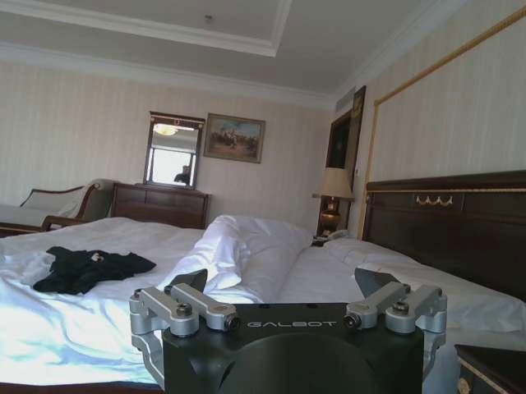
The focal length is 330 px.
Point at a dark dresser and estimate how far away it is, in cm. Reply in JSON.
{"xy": [143, 203], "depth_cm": 392.1}
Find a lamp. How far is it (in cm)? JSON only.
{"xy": [334, 184], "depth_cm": 321.2}
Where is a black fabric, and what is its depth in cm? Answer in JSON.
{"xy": [76, 272], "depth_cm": 99.4}
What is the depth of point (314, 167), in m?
4.560
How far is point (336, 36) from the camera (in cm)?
298.1
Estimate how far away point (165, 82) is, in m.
4.339
